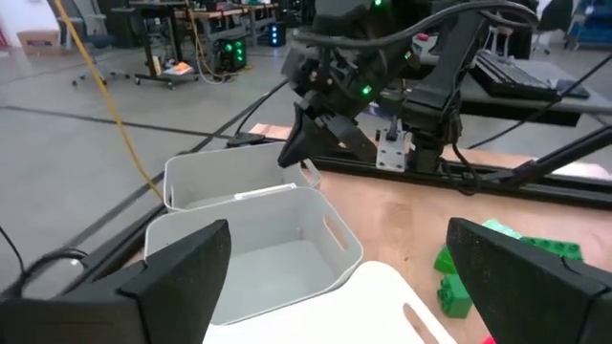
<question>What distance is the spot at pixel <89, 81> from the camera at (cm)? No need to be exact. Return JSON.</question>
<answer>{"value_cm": 393}</answer>
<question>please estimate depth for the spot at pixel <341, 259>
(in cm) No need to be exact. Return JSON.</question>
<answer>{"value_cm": 33}</answer>
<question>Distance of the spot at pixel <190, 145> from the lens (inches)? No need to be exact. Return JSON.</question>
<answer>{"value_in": 98}</answer>
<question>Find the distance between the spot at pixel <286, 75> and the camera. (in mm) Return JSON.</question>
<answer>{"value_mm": 335}</answer>
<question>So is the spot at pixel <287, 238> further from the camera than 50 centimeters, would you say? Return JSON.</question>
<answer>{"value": false}</answer>
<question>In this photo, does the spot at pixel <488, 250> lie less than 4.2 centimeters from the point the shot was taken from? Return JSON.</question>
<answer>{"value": false}</answer>
